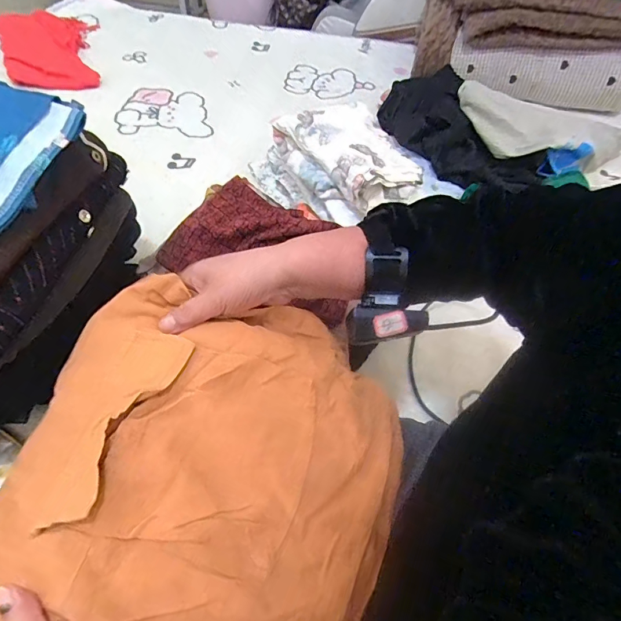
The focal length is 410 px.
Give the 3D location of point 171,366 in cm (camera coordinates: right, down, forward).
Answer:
(-10.6, 4.3, 31.4)

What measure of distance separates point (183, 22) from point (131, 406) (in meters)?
1.187

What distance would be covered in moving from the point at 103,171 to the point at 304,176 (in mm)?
278

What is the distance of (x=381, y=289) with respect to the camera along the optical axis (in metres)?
0.359

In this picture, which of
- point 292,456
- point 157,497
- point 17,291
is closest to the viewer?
point 157,497

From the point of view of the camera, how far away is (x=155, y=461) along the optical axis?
276 millimetres

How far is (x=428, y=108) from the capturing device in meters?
0.823

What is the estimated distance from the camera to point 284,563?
11.08 inches

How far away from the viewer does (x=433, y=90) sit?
0.843 metres

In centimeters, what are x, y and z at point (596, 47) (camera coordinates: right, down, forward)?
(67.2, -61.7, 96.1)

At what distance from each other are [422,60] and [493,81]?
0.178 m

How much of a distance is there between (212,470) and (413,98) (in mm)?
830

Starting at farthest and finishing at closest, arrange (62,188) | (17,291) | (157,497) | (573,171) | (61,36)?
(61,36) → (573,171) → (62,188) → (17,291) → (157,497)

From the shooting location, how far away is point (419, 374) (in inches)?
20.96

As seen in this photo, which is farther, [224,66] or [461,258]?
[224,66]

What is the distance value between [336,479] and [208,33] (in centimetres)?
118.9

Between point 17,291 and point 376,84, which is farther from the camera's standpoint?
point 376,84

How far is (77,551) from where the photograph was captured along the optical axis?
0.829ft

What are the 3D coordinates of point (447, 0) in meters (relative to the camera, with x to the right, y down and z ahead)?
(0.303, -0.687, 0.907)

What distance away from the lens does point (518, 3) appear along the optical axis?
2.831ft

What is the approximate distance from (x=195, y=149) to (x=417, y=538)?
2.441 ft

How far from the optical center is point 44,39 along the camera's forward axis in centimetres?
92.3

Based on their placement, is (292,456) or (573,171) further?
(573,171)
